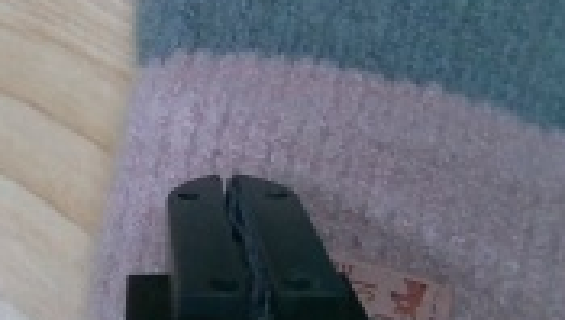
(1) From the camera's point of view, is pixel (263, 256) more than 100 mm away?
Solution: No.
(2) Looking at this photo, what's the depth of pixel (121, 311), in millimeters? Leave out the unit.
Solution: 121
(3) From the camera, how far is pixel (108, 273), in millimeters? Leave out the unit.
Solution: 122
